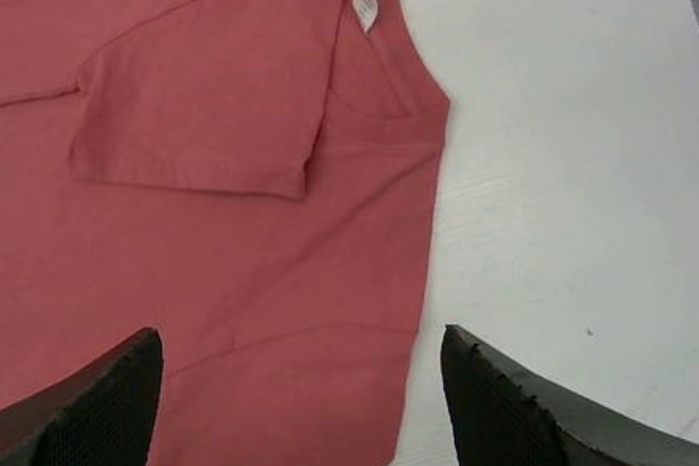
Which appears later when sweeping across the photo from right to left, the sleeve @ x=204, y=99 or the small white neck label @ x=366, y=5?

the sleeve

Suppose the left side of the image were blacked out. Would the part of the shirt @ x=26, y=226 be hidden?

yes

A mislabeled point sits on the sleeve @ x=204, y=99 although it was supposed to mark the small white neck label @ x=366, y=5. Is the mistake an offset to the left or right?

left

